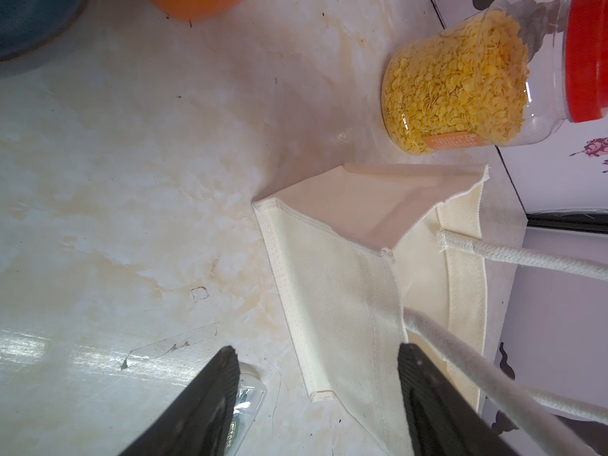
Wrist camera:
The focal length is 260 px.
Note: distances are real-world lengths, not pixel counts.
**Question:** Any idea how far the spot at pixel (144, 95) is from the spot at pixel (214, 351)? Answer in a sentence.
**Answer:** As the crow flies, the spot at pixel (144, 95) to the spot at pixel (214, 351) is 0.202 metres.

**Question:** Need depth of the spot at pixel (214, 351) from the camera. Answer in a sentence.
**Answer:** The depth at the spot at pixel (214, 351) is 0.235 metres.

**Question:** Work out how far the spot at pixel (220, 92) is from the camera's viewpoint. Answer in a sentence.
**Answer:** From where the picture was taken, the spot at pixel (220, 92) is about 0.215 metres away.

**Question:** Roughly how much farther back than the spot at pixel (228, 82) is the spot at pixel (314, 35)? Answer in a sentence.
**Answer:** How much farther the spot at pixel (314, 35) is than the spot at pixel (228, 82) from the camera: 0.042 metres.

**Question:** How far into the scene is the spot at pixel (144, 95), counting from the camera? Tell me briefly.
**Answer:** The depth of the spot at pixel (144, 95) is 0.186 metres.

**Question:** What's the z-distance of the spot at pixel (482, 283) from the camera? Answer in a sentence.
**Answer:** The camera's distance to the spot at pixel (482, 283) comes out to 0.216 metres.

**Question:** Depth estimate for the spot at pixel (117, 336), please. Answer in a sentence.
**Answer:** The camera sees the spot at pixel (117, 336) at a depth of 0.194 metres.

